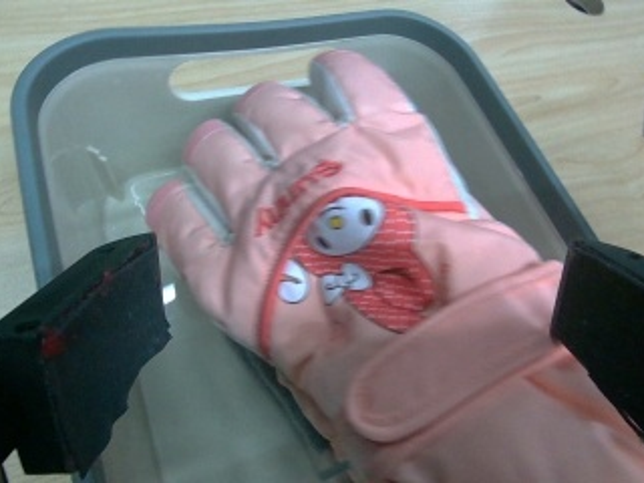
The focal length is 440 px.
Operator: The point at (5, 208) — depth? Round it.
Robot: about 22 cm
Operator: From the camera's point of view, which is nearer: the point at (490, 25) or the pink glove @ (365, 262)?
Robot: the pink glove @ (365, 262)
Operator: depth from camera for the point at (5, 220)
Round it.
Robot: about 21 cm
Operator: camera distance: the point at (69, 427) less than the point at (105, 111)?
Robot: yes
